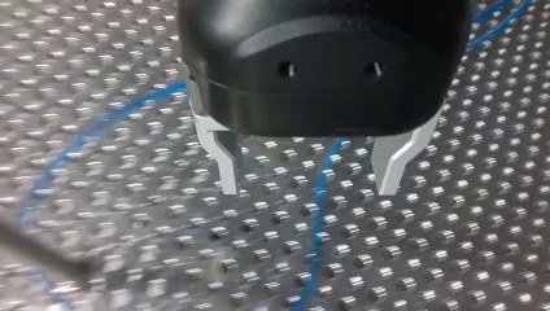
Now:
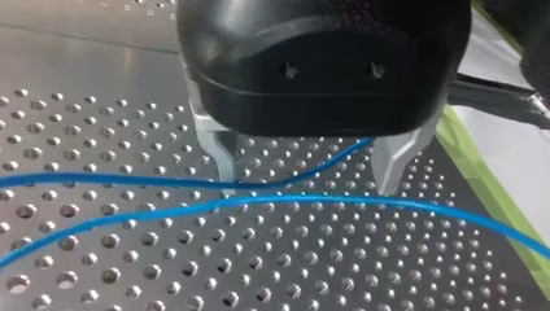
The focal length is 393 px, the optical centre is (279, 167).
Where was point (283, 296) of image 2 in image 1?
out of view
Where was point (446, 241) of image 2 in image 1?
out of view
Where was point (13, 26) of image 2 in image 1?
out of view
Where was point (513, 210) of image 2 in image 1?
out of view
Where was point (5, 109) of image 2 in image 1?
out of view
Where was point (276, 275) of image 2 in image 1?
out of view
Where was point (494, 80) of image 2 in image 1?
out of view
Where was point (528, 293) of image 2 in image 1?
out of view
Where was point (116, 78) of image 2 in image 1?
out of view
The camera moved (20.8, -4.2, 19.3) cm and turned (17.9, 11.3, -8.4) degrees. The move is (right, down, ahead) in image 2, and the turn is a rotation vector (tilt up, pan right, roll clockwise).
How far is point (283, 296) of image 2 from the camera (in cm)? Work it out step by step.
In image 1: out of view, so can't triangulate
Estimated depth ≈ 23.3 cm
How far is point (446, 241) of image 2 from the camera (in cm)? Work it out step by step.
In image 1: out of view, so can't triangulate
Estimated depth ≈ 31.9 cm
